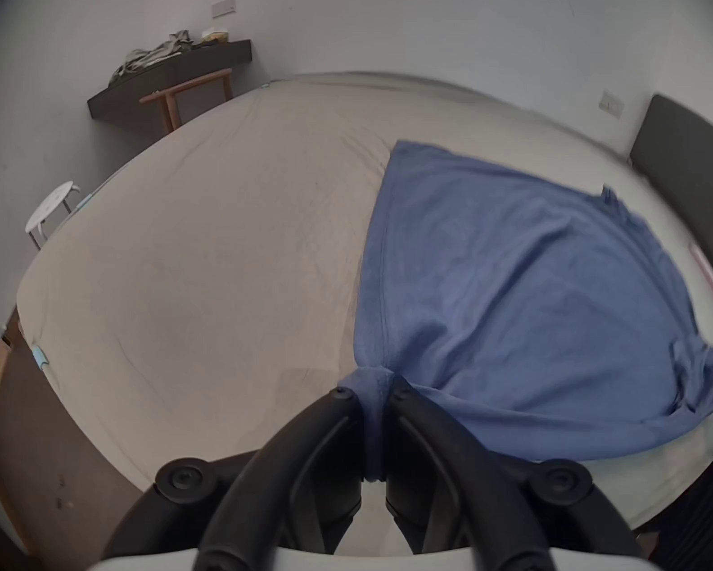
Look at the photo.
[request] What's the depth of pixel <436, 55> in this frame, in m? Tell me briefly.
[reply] Estimated at 0.828 metres.
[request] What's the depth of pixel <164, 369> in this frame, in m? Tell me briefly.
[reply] Estimated at 0.183 metres.
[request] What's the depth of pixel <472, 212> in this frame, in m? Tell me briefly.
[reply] Estimated at 0.319 metres.
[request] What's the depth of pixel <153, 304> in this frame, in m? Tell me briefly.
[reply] Estimated at 0.218 metres.
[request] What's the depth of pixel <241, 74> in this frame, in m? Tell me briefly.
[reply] Estimated at 1.060 metres.
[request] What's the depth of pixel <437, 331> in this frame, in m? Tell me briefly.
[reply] Estimated at 0.210 metres.
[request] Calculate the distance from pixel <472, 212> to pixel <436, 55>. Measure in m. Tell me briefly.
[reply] Roughly 1.117 metres.
